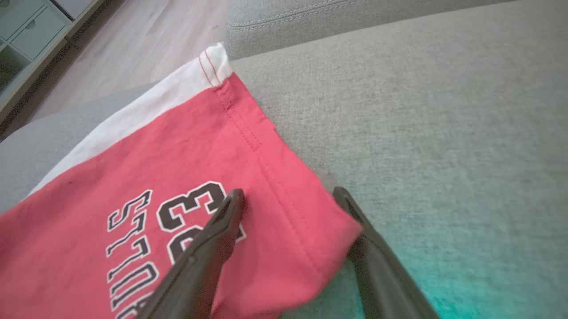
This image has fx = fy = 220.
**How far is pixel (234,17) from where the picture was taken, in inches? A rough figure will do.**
13

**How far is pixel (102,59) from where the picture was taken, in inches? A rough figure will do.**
54

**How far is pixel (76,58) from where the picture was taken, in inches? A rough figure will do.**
62

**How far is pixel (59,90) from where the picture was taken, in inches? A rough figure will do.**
55

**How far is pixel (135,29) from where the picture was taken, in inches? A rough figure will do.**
55

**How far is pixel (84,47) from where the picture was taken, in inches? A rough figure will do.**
64

